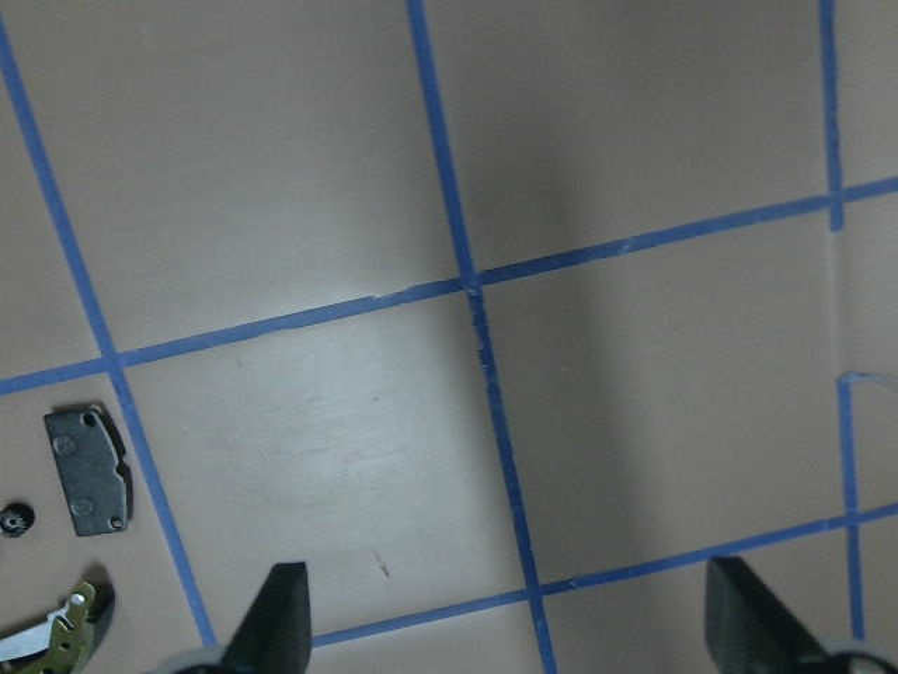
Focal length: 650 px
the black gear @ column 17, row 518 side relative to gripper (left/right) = left
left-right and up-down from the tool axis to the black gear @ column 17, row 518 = left by 31.1cm, down by 9.6cm
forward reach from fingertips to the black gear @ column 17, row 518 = 26.9cm
